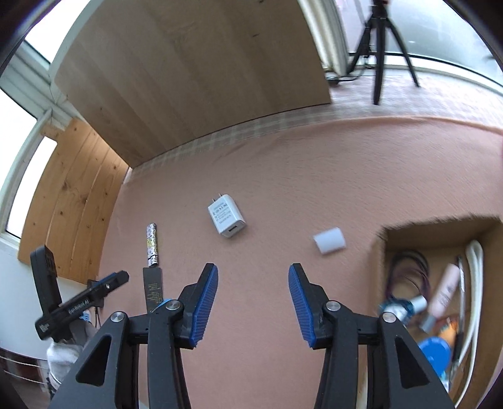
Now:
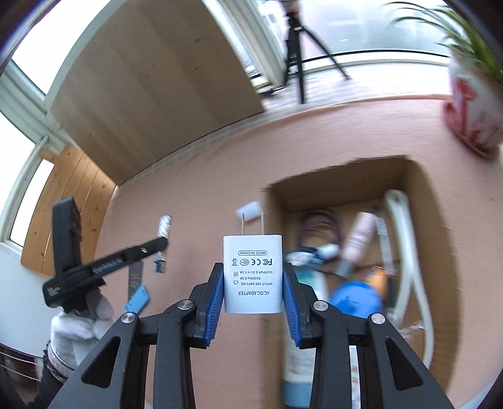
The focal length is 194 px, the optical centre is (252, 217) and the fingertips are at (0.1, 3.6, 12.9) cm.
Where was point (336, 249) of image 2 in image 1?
[425, 303]
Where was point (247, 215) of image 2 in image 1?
[327, 244]
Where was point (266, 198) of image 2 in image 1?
[383, 249]
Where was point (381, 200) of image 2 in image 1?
[463, 249]
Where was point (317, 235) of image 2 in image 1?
[407, 283]
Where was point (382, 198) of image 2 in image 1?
[465, 248]
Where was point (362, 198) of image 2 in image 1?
[447, 245]
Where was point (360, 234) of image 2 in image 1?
[446, 290]
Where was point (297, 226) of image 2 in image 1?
[388, 268]
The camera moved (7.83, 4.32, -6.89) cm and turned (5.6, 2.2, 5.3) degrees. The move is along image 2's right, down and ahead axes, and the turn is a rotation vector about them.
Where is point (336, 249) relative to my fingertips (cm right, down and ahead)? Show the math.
Same point in image 1: (425, 303)
Lens distortion: too large to triangulate
Depth by eye ≈ 18.1 cm
Right of the camera ≈ 8.5 cm
Down from the camera ≈ 3.2 cm
From the fingertips = (right, down, depth) − fingertips = (8.5, 3.2, 18.1) − (0.1, 3.6, 12.9) = (8.4, -0.4, 5.2) cm
If I closed now, would that point be between the fingertips? no
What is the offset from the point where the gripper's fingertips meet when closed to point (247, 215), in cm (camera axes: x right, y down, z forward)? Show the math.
Same point in image 1: (327, 244)
Lens distortion: small
Corrected for the turn = (327, 244) rotated by (-5.6, -2.2, -5.3) degrees = (323, 256)
Disparity in x = 323 − 247 = 76 px
Pixels from centre = 323 − 252 = 71 px
Depth = (focal length × move right − pixels from centre × move ahead) ÷ disparity = (194 × 7.83 − 71 × (-6.89)) ÷ 76 = (1519.02 − (-489.19)) ÷ 76 = 2008.21 ÷ 76 = 26.4 cm
Right of the camera = (x − centre x) × depth ÷ focal length = (247 − 252) × 26.4 ÷ 194 = -0.7 cm
Down from the camera = (y − centre y) × depth ÷ focal length = (215 − 217) × 26.4 ÷ 194 = -0.3 cm
From the fingertips = (right, down, depth) − fingertips = (-0.7, -0.3, 26.4) − (0.1, 3.6, 12.9) = (-0.8, -3.9, 13.5) cm
If I closed now, would that point be between the fingertips? no
